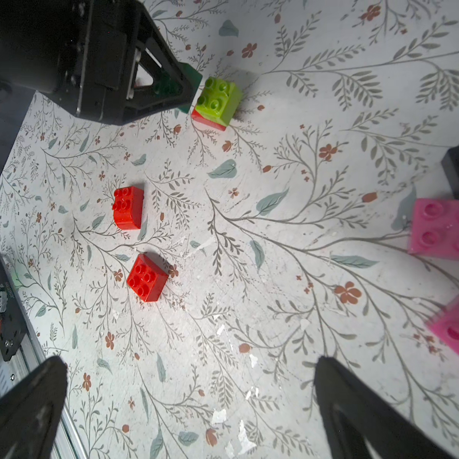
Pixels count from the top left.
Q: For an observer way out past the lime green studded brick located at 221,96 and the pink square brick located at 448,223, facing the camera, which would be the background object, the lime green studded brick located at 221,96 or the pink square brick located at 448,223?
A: The pink square brick.
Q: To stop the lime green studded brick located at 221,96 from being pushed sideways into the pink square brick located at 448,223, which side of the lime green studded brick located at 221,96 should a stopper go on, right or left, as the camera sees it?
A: Right.
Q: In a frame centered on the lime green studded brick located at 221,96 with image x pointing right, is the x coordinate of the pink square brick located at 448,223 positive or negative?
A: Positive.
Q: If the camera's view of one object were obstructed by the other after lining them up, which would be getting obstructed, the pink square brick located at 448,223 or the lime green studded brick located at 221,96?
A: The lime green studded brick.
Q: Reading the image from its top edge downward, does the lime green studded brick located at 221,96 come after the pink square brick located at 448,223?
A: No.
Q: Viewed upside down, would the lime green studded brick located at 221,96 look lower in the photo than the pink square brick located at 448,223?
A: Yes.
